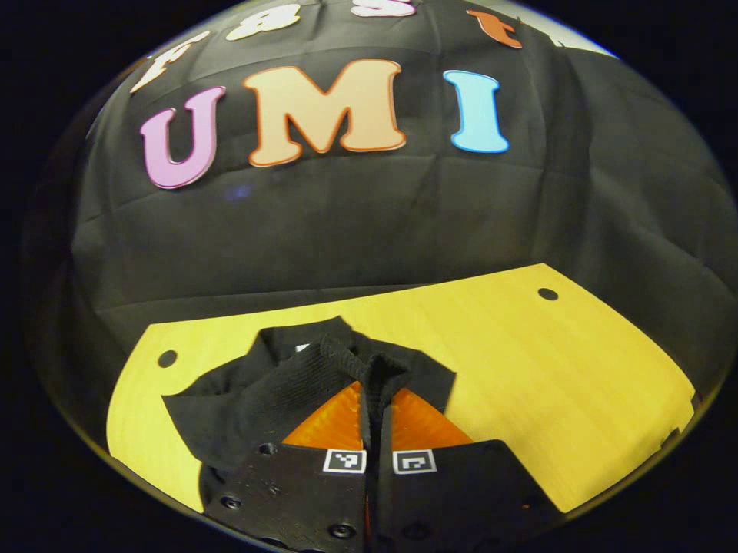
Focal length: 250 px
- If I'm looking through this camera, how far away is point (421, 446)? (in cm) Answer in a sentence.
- Seen from the camera, point (421, 446) lies at a depth of 7.2 cm.
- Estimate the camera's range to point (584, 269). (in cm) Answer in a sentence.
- The distance from the camera to point (584, 269) is 49.0 cm.
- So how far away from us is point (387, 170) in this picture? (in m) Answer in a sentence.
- Point (387, 170) has a depth from the camera of 0.486 m.
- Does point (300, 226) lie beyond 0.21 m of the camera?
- Yes
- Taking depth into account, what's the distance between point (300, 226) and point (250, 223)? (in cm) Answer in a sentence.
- The 3D distance between point (300, 226) and point (250, 223) comes to 11.9 cm.
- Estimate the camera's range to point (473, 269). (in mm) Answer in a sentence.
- The estimated depth of point (473, 269) from the camera is 588 mm.
